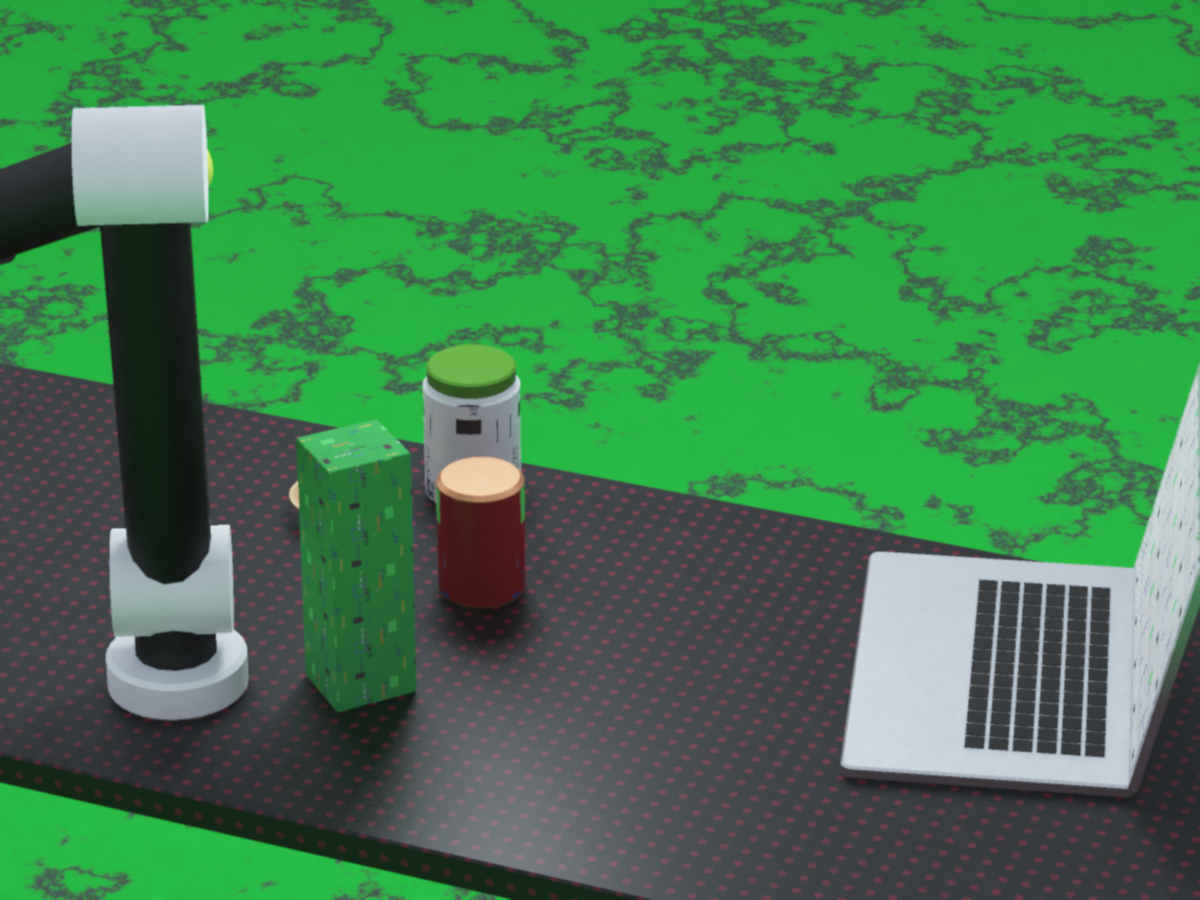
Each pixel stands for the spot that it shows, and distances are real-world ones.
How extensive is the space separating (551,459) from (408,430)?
19.8 cm

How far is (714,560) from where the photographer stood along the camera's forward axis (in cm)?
345.6

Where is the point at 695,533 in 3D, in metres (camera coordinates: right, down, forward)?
(0.083, 0.073, 3.497)

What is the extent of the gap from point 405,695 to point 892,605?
42.2cm

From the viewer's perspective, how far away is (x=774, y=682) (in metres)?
3.282

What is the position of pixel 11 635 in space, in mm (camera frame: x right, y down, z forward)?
(-491, 155, 3346)

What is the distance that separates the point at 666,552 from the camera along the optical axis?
346.8cm

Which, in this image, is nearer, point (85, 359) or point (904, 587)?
point (904, 587)

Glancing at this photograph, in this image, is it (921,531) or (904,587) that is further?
(921,531)

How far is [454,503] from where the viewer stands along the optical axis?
3338mm

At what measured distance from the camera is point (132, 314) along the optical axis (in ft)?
9.853

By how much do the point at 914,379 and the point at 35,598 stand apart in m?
2.049

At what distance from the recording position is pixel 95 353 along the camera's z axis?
529.5cm

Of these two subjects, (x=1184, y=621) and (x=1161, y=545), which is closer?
(x=1184, y=621)

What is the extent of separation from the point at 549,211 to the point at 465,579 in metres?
2.355

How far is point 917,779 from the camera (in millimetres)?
3148

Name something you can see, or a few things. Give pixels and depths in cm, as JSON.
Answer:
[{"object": "box", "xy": [357, 564], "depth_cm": 318.6}, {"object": "can", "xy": [481, 532], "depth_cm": 334.4}]

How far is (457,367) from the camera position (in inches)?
137.45
